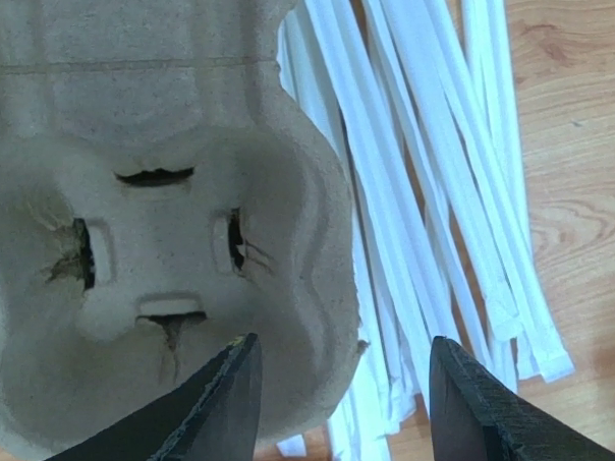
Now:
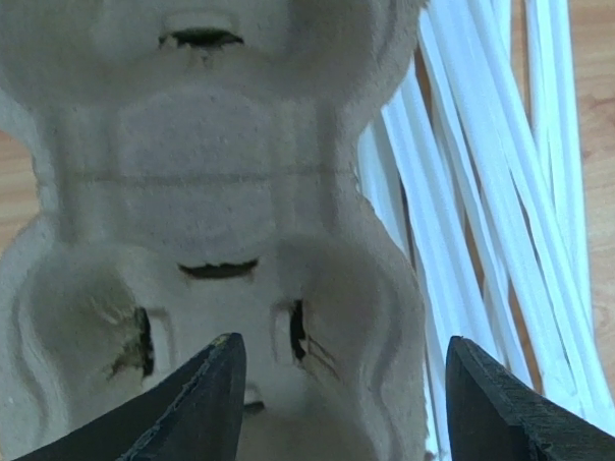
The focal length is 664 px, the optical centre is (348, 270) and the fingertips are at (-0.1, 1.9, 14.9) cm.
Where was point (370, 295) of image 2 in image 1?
[297, 184]
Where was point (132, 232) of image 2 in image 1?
[61, 120]
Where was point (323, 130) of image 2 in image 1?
[245, 21]
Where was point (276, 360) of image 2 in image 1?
[216, 269]
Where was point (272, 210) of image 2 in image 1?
[197, 97]
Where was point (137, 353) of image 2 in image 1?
[78, 265]
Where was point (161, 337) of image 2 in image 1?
[101, 247]
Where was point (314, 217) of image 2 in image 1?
[241, 109]
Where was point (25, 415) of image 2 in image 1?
out of view
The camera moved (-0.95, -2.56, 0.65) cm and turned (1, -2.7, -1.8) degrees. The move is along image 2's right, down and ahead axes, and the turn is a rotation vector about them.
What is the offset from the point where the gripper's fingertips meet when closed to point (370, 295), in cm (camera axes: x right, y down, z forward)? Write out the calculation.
Same point in image 1: (297, 184)
Lens distortion: small
Without the rotation = (297, 184) rotated by (-1, 2.7, 1.8) degrees = (331, 195)
Shift in y = 195 − 295 = -100 px
Pixels from centre = 195 − 270 = -75 px
Depth = (focal length × move down − pixels from centre × move ahead) ÷ shift = (664 × (-2.56) − (-75) × 0.65) ÷ (-100) = (-1699.84 − (-48.75)) ÷ (-100) = -1651.09 ÷ (-100) = 16.5 cm
Right of the camera = (x − centre x) × depth ÷ focal length = (370 − 348) × 16.5 ÷ 664 = 0.5 cm
Down from the camera = (y − centre y) × depth ÷ focal length = (295 − 270) × 16.5 ÷ 664 = 0.6 cm
Offset = (right, down, depth) − fingertips = (0.5, 0.6, 16.5) − (-0.1, 1.9, 14.9) = (0.6, -1.3, 1.6) cm
Between the fingers? no
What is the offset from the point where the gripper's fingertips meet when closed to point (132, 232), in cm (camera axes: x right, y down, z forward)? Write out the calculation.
Same point in image 1: (61, 120)
Lens distortion: small
Without the rotation = (61, 120) rotated by (-1, 2.7, 1.8) degrees = (103, 127)
Shift in y = 127 − 232 = -105 px
Pixels from centre = 127 − 270 = -143 px
Depth = (focal length × move down − pixels from centre × move ahead) ÷ shift = (664 × (-2.56) − (-143) × 0.65) ÷ (-105) = (-1699.84 − (-92.95)) ÷ (-105) = -1606.89 ÷ (-105) = 15.3 cm
Right of the camera = (x − centre x) × depth ÷ focal length = (132 − 348) × 15.3 ÷ 664 = -5.0 cm
Down from the camera = (y − centre y) × depth ÷ focal length = (232 − 270) × 15.3 ÷ 664 = -0.9 cm
Offset = (right, down, depth) − fingertips = (-5.0, -0.9, 15.3) − (-0.1, 1.9, 14.9) = (-4.9, -2.8, 0.4) cm
Between the fingers? no
